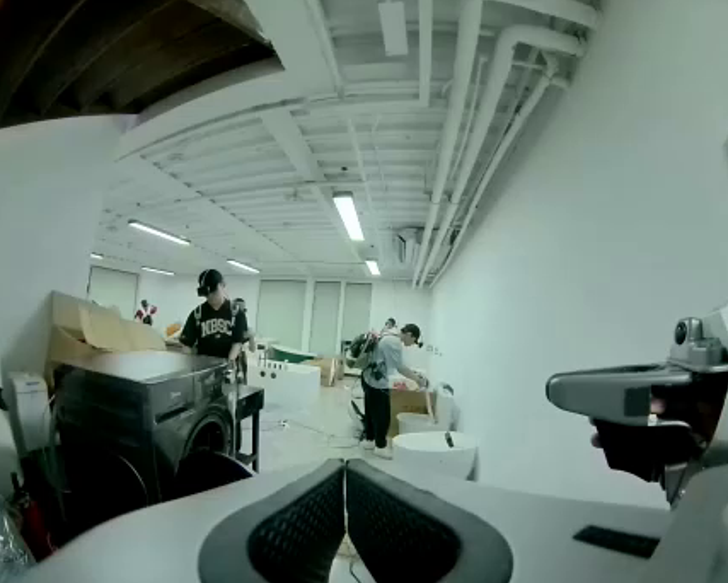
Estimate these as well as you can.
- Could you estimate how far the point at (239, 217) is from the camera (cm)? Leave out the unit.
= 372.0
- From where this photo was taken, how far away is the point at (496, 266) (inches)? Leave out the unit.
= 81.1
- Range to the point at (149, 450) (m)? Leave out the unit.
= 0.490
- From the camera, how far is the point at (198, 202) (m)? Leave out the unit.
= 3.021
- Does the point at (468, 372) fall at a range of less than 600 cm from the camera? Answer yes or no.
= yes
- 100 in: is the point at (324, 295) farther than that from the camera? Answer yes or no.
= yes
